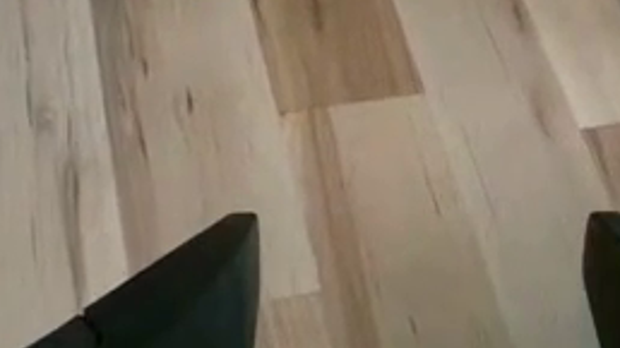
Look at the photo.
[request] So how far is point [207, 37] from point [601, 310]? Measure in inches.
[reply] 5.8
[request] So how far away from us is point [601, 310] in this picture? Measure in inches.
[reply] 3.9
[request] Depth of point [130, 224] from the viewer? Measure in inches.
[reply] 7.6
